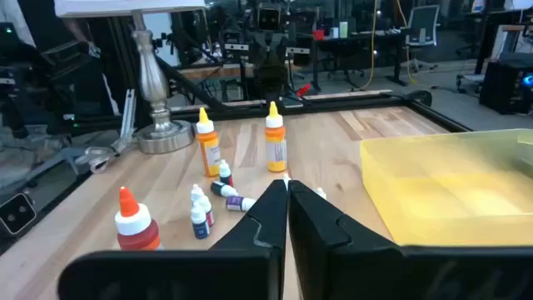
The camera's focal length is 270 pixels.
How far ahead of your fingertips is the yellow tray at (448, 182), counting only the way the gripper faces? Measure in centimetres. -> ~26.4 centimetres.
Where is the yellow tray at (448, 182) left-right relative to the gripper fingers, and how far? Measure in centimetres. -> 26.5 centimetres right.
